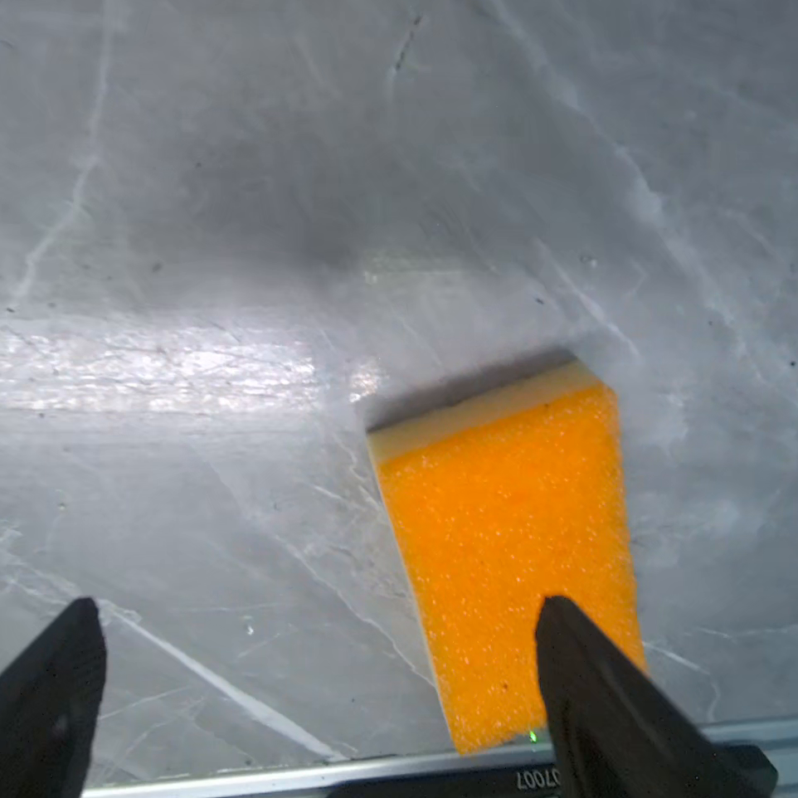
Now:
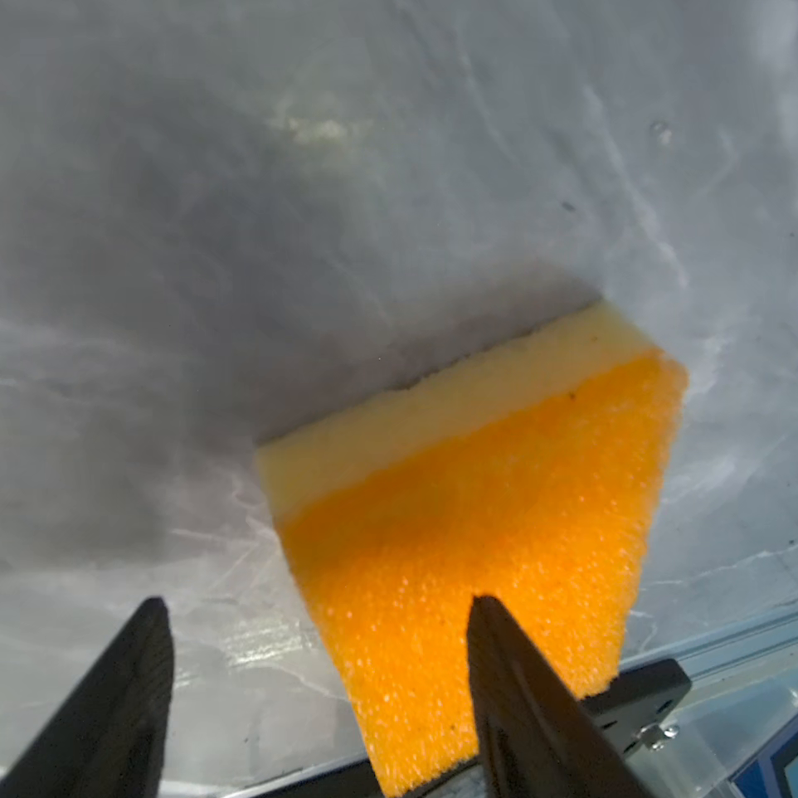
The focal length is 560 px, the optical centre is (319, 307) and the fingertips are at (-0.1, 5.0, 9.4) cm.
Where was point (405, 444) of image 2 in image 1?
[449, 429]
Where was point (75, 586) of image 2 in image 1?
[260, 517]
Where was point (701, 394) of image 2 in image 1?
[679, 439]
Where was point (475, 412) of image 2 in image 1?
[489, 414]
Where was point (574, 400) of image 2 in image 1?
[547, 407]
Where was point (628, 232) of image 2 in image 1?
[584, 318]
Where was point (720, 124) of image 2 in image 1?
[628, 256]
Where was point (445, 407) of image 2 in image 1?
[472, 412]
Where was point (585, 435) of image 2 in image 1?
[553, 426]
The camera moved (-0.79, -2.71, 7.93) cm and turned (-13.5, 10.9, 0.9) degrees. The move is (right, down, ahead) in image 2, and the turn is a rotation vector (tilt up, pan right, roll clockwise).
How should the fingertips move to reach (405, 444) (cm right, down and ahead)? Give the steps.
Same point in image 1: (449, 429)
Lens distortion: small
Corrected for the turn = (449, 429) rotated by (13.5, -10.9, -0.9) degrees = (339, 292)
Disparity in y = 292 − 444 = -152 px
Pixels from centre = 292 − 307 = -15 px
Depth = (focal length × move down − pixels from centre × move ahead) ÷ disparity = (560 × (-2.71) − (-15) × 7.93) ÷ (-152) = (-1517.6 − (-118.95)) ÷ (-152) = -1398.65 ÷ (-152) = 9.2 cm
Right of the camera ≈ 1.4 cm
Down from the camera ≈ 2.1 cm
Offset = (right, down, depth) − fingertips = (1.4, 2.1, 9.2) − (-0.1, 5.0, 9.4) = (1.5, -2.9, -0.2) cm
Between the fingers? no
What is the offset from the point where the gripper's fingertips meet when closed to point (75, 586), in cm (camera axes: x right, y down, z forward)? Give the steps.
Same point in image 1: (260, 517)
Lens distortion: small
Corrected for the turn = (260, 517) rotated by (13.5, -10.9, -0.9) degrees = (157, 383)
Disparity in y = 383 − 586 = -203 px
Pixels from centre = 383 − 307 = 76 px
Depth = (focal length × move down − pixels from centre × move ahead) ÷ disparity = (560 × (-2.71) − 76 × 7.93) ÷ (-203) = (-1517.6 − 602.68) ÷ (-203) = -2120.28 ÷ (-203) = 10.4 cm
Right of the camera ≈ -4.5 cm
Down from the camera ≈ 4.9 cm
Offset = (right, down, depth) − fingertips = (-4.5, 4.9, 10.4) − (-0.1, 5.0, 9.4) = (-4.4, -0.1, 1.0) cm
Between the fingers? maybe
